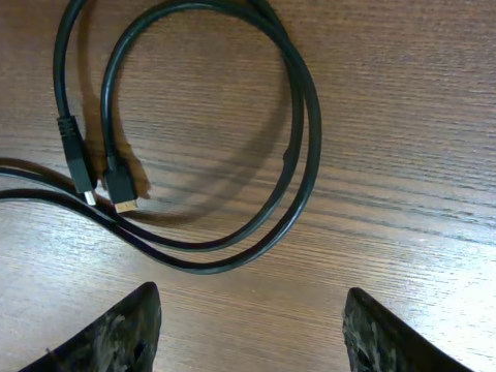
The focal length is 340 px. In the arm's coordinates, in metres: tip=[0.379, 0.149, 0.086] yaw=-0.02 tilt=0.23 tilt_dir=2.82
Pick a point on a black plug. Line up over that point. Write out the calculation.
Black plug: at (79, 163)
Going straight down, the gripper lands at: (292, 191)
Error right in the image ≈ -0.122 m
Error up in the image ≈ 0.010 m
Image right, in the arm's axes = (cos(yaw), sin(yaw)) = (cos(-0.02), sin(-0.02)) = (1.000, -0.020)
Image up, in the arm's axes = (-sin(yaw), cos(yaw)) = (0.020, 1.000)
Move = error right · image right + error up · image up = -0.122 · (1.000, -0.020) + 0.010 · (0.020, 1.000) = (-0.122, 0.012) m
Target = tip + move = (0.379, 0.149) + (-0.122, 0.012) = (0.257, 0.161) m
Distance to move = √((-0.122)² + 0.012²) = 0.123 m
Lined up before moving (within 0.02 m)? 0.123 ≥ 0.02, so no
